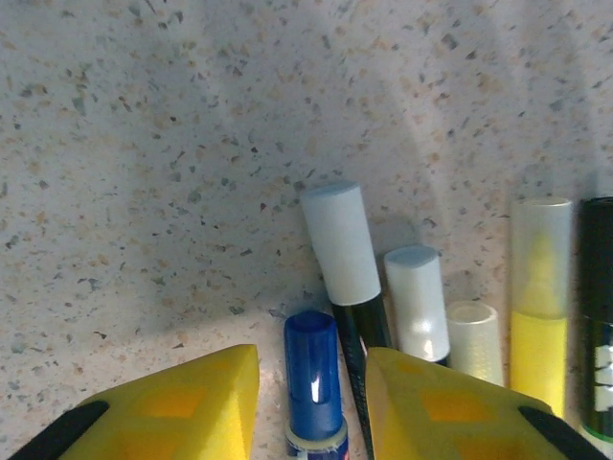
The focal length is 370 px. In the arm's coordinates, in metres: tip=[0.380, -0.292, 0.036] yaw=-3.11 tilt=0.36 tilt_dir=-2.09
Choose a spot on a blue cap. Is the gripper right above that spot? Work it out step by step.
Blue cap: at (310, 359)
Going straight down, the gripper lands at: (306, 352)
Error right in the picture ~ 0.001 m
Error up in the picture ~ -0.002 m
Picture right, in the arm's axes = (cos(yaw), sin(yaw)) = (cos(-3.11), sin(-3.11)) = (-1.000, -0.032)
Picture up, in the arm's axes = (-sin(yaw), cos(yaw)) = (0.032, -1.000)
Move = error right * picture right + error up * picture up = 0.001 * (-1.000, -0.032) + (-0.002) * (0.032, -1.000) = (-0.001, 0.002) m
New position = tip + move = (0.380, -0.292) + (-0.001, 0.002) = (0.379, -0.290) m
Distance to move = sqrt((-0.001)**2 + 0.002**2) = 0.002 m
Lined up (within 0.02 m)? 0.002 < 0.02, so yes
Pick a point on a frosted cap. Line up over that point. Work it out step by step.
Frosted cap: at (539, 240)
Going straight down, the gripper lands at: (306, 352)
Error right in the picture ~ 0.071 m
Error up in the picture ~ 0.028 m
Picture right, in the arm's axes = (cos(yaw), sin(yaw)) = (cos(-3.11), sin(-3.11)) = (-1.000, -0.032)
Picture up, in the arm's axes = (-sin(yaw), cos(yaw)) = (0.032, -1.000)
Move = error right * picture right + error up * picture up = 0.071 * (-1.000, -0.032) + 0.028 * (0.032, -1.000) = (-0.070, -0.030) m
New position = tip + move = (0.380, -0.292) + (-0.070, -0.030) = (0.310, -0.322) m
Distance to move = sqrt((-0.070)**2 + (-0.030)**2) = 0.076 m
Already lined up (within 0.02 m)? 0.076 >= 0.02, so no
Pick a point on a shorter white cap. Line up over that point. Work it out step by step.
Shorter white cap: at (417, 298)
Going straight down, the gripper lands at: (306, 352)
Error right in the picture ~ 0.030 m
Error up in the picture ~ 0.014 m
Picture right, in the arm's axes = (cos(yaw), sin(yaw)) = (cos(-3.11), sin(-3.11)) = (-1.000, -0.032)
Picture up, in the arm's axes = (-sin(yaw), cos(yaw)) = (0.032, -1.000)
Move = error right * picture right + error up * picture up = 0.030 * (-1.000, -0.032) + 0.014 * (0.032, -1.000) = (-0.030, -0.015) m
New position = tip + move = (0.380, -0.292) + (-0.030, -0.015) = (0.350, -0.307) m
Distance to move = sqrt((-0.030)**2 + (-0.015)**2) = 0.034 m
Already lined up (within 0.02 m)? 0.034 >= 0.02, so no
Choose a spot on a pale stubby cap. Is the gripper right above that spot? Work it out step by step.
Pale stubby cap: at (474, 335)
Going straight down, the gripper lands at: (306, 352)
Error right in the picture ~ 0.051 m
Error up in the picture ~ -0.001 m
Picture right, in the arm's axes = (cos(yaw), sin(yaw)) = (cos(-3.11), sin(-3.11)) = (-1.000, -0.032)
Picture up, in the arm's axes = (-sin(yaw), cos(yaw)) = (0.032, -1.000)
Move = error right * picture right + error up * picture up = 0.051 * (-1.000, -0.032) + (-0.001) * (0.032, -1.000) = (-0.051, -0.001) m
New position = tip + move = (0.380, -0.292) + (-0.051, -0.001) = (0.329, -0.293) m
Distance to move = sqrt((-0.051)**2 + (-0.001)**2) = 0.051 m
Lined up (within 0.02 m)? 0.051 >= 0.02, so no
